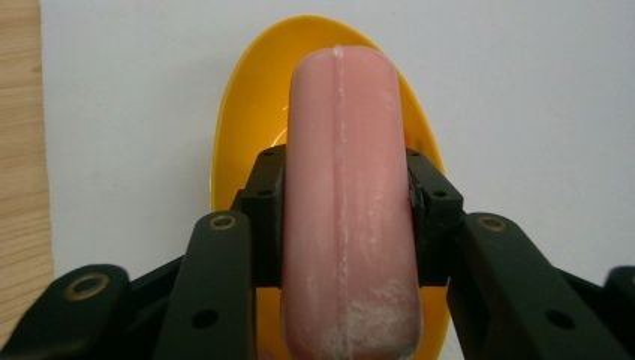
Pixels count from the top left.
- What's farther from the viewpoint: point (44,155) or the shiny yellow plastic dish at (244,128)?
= point (44,155)
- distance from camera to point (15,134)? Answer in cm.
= 16.7
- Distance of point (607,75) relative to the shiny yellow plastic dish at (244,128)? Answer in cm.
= 22.5
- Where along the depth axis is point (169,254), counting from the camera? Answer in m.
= 0.141
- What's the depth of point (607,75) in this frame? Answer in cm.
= 19.8
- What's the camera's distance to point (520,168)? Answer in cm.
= 17.1
